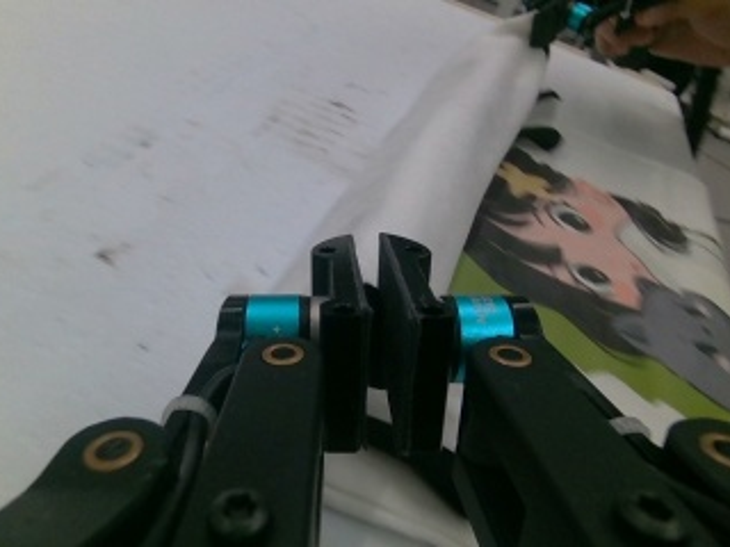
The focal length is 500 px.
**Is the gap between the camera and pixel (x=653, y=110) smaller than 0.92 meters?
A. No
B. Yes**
B. Yes

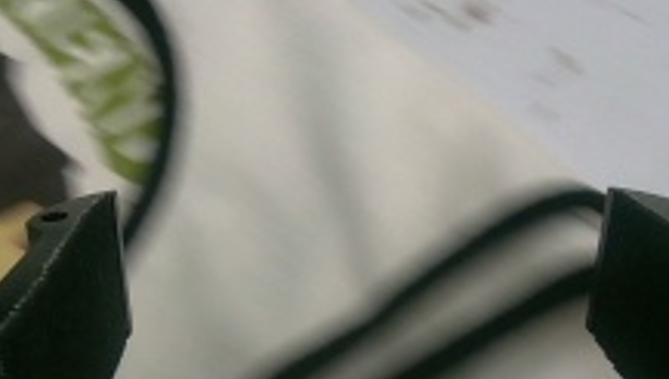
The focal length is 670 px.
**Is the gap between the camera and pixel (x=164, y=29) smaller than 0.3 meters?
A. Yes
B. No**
A. Yes

